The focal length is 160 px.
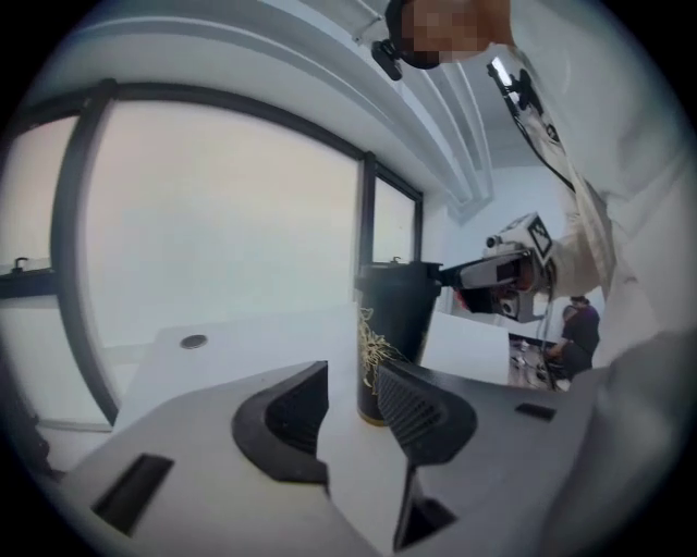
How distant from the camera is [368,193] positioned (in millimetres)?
1127

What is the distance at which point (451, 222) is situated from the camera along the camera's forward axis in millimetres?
2007

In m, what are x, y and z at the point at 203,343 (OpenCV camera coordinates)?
(-0.340, 0.147, 0.287)

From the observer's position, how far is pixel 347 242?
45.49 inches

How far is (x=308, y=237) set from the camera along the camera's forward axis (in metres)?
0.94

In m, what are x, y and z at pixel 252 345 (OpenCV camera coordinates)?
(-0.224, 0.151, 0.326)

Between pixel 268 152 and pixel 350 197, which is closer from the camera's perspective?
pixel 268 152

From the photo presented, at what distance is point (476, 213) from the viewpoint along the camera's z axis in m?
2.08

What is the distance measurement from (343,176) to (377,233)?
522 mm

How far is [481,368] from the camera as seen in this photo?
10.62 inches

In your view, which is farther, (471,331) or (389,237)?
(389,237)

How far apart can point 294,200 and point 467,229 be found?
8.423 ft

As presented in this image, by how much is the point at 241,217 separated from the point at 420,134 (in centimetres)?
145.2

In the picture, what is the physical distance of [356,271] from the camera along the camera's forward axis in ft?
3.96

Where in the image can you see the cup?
(391, 337)

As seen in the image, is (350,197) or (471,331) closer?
(471,331)

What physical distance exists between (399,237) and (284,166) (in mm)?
1183

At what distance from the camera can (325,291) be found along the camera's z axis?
1.07 m
